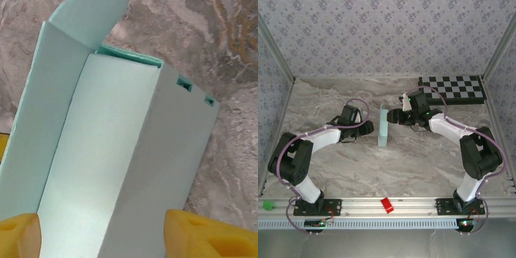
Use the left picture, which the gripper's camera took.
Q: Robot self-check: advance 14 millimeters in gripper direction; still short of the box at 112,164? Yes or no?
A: yes
